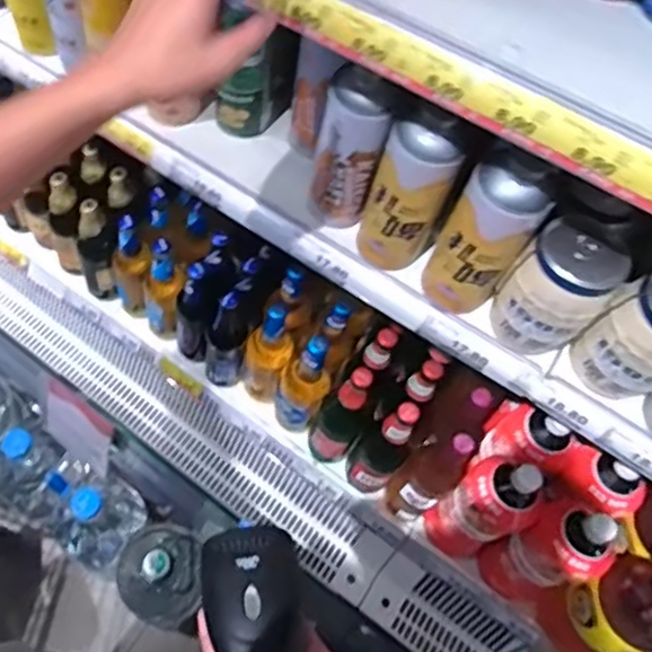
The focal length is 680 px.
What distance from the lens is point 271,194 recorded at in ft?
3.066

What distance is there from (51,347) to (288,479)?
1.873 feet

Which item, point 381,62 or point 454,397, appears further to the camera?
point 454,397

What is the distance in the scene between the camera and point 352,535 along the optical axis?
1232mm

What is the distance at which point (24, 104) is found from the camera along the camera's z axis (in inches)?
15.99

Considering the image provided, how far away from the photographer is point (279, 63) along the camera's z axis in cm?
93.5

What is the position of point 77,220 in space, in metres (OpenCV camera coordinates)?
(-0.442, -0.186, 1.151)

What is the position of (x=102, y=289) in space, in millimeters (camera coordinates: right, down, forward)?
(-433, -70, 1274)

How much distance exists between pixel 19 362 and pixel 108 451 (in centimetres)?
34.1

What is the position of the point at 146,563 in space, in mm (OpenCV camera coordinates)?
(-317, 407, 1214)

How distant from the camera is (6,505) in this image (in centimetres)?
151.8

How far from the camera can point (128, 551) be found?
4.154 feet

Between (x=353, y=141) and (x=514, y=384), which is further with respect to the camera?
(x=514, y=384)

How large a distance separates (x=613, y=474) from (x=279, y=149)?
62.7 cm

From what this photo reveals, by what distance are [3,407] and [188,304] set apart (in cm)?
56.8

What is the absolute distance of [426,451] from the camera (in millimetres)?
1053

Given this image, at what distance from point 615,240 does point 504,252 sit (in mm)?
105

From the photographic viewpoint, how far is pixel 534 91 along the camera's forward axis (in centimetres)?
54.4

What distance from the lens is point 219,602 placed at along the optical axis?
1.482 feet

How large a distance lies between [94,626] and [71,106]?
135.6 cm

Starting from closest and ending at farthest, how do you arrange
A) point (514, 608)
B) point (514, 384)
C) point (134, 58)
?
point (134, 58) → point (514, 384) → point (514, 608)

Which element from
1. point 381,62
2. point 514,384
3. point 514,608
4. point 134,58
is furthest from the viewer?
point 514,608

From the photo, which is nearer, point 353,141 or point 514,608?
point 353,141
